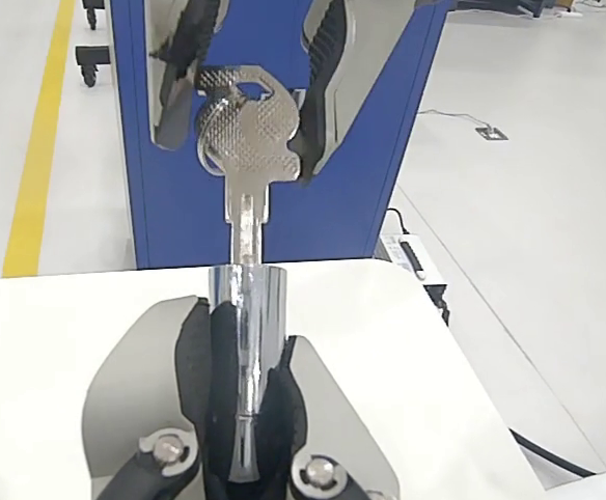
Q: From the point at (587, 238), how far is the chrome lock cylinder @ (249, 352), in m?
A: 2.15 meters
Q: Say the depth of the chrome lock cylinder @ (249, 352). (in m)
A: 0.11 meters
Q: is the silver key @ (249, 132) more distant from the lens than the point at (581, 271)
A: No
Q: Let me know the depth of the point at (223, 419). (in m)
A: 0.10 meters
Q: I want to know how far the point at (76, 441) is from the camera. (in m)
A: 0.35 meters
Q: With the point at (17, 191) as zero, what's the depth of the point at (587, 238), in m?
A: 0.32 meters
